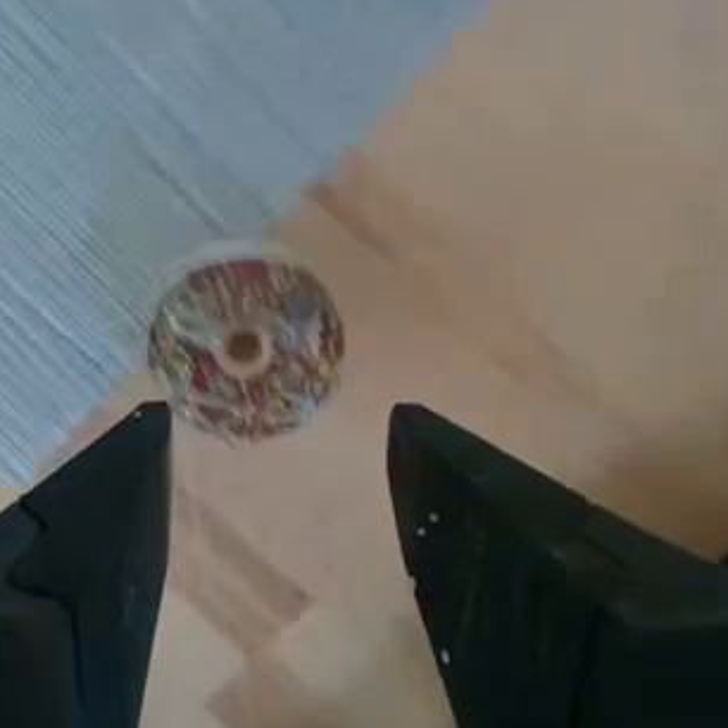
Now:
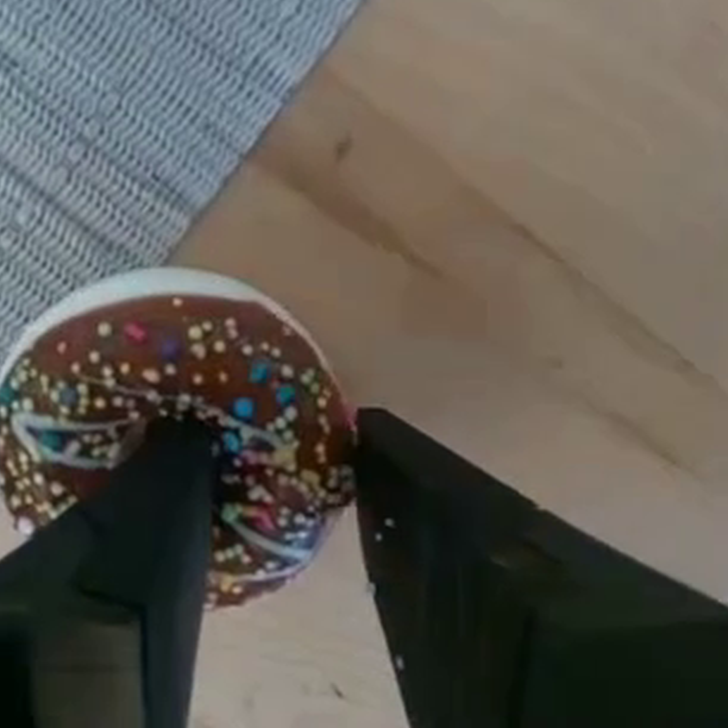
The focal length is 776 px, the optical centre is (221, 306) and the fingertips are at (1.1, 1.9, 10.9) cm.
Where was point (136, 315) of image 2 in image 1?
[245, 266]
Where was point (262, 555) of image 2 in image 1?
[292, 405]
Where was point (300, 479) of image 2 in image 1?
[320, 363]
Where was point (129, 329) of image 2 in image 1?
[240, 272]
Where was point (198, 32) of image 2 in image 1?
[288, 125]
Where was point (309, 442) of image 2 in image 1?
[326, 344]
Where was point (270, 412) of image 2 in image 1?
[309, 325]
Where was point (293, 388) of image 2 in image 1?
[322, 315]
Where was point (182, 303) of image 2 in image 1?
[268, 263]
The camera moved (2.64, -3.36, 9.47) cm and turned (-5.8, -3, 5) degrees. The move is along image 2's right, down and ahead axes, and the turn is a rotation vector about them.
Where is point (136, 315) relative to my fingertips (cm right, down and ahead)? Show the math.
In image 1: (245, 266)
Lens distortion: small
Without the rotation = (245, 266) rotated by (5.8, 3, -5) degrees = (279, 183)
Parallax in x = 279 − 136 = 143 px
Pixels from centre = 279 − 221 = 58 px
Depth = (focal length × move right − pixels from centre × move ahead) ÷ parallax = (776 × 2.64 − 58 × 9.47) ÷ 143 = (2048.64 − 549.26) ÷ 143 = 1499.38 ÷ 143 = 10.5 cm
Right of the camera = (x − centre x) × depth ÷ focal length = (136 − 221) × 10.5 ÷ 776 = -1.2 cm
Down from the camera = (y − centre y) × depth ÷ focal length = (315 − 306) × 10.5 ÷ 776 = 0.1 cm
Offset = (right, down, depth) − fingertips = (-1.2, 0.1, 10.5) − (1.1, 1.9, 10.9) = (-2.3, -1.8, -0.4) cm
Between the fingers? maybe
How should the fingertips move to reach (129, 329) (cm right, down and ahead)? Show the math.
In image 1: (240, 272)
Lens distortion: small
Without the rotation = (240, 272) rotated by (5.8, 3, -5) degrees = (275, 189)
Parallax in x = 275 − 129 = 146 px
Pixels from centre = 275 − 221 = 54 px
Depth = (focal length × move right − pixels from centre × move ahead) ÷ parallax = (776 × 2.64 − 54 × 9.47) ÷ 146 = (2048.64 − 511.38) ÷ 146 = 1537.26 ÷ 146 = 10.5 cm
Right of the camera = (x − centre x) × depth ÷ focal length = (129 − 221) × 10.5 ÷ 776 = -1.2 cm
Down from the camera = (y − centre y) × depth ÷ focal length = (329 − 306) × 10.5 ÷ 776 = 0.3 cm
Offset = (right, down, depth) − fingertips = (-1.2, 0.3, 10.5) − (1.1, 1.9, 10.9) = (-2.3, -1.6, -0.4) cm
Between the fingers? maybe
